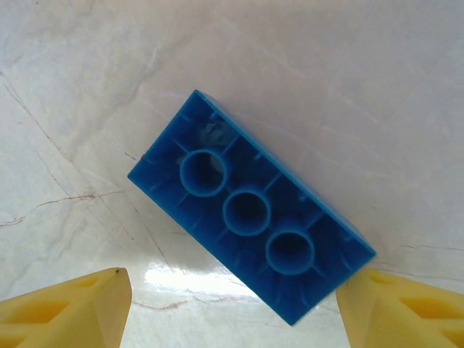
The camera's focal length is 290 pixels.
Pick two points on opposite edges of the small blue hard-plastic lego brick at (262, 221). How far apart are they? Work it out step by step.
True size ≈ 6.5 cm
Opposite edges: (163, 131), (335, 288)
Size in pixels = √((335 − 163)² + (288 − 131)²) = 233 px
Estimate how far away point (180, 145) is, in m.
0.088
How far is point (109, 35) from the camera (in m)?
0.098
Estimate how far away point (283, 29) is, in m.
0.089
